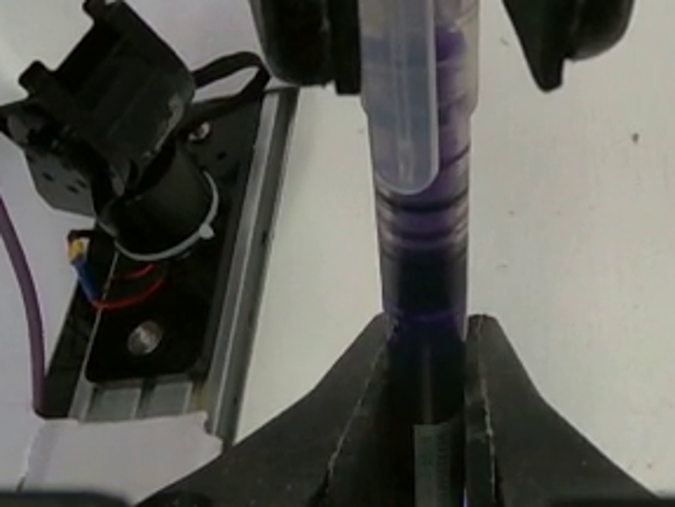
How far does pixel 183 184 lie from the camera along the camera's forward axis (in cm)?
51.3

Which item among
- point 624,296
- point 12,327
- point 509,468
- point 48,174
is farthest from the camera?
point 12,327

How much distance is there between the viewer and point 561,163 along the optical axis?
49.3 cm

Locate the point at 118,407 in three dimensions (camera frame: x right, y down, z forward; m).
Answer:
(-0.113, 0.080, 0.503)

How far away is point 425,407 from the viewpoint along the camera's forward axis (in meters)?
0.118

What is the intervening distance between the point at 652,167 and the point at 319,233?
7.39 inches

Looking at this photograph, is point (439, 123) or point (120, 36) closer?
point (439, 123)

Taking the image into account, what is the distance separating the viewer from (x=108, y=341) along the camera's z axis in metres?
0.525

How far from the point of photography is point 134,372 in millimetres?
507

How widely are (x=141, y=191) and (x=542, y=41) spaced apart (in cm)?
45.1

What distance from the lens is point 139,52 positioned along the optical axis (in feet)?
1.500

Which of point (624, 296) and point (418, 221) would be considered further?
point (624, 296)

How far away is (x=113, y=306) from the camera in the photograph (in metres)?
0.533

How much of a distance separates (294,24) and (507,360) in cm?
7.2

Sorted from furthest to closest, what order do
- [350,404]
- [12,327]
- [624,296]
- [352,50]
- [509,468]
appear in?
[12,327] > [624,296] > [350,404] > [509,468] > [352,50]

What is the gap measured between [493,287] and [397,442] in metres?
0.348

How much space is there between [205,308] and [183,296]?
0.056 ft

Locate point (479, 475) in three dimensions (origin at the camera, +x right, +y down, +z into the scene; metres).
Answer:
(0.014, 0.022, 0.089)

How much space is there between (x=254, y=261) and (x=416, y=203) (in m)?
0.437

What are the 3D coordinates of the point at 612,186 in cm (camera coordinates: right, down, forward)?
(14.5, -3.5, 47.0)

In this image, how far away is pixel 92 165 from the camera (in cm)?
45.5

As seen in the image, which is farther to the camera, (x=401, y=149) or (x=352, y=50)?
(x=401, y=149)

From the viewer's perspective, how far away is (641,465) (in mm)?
381
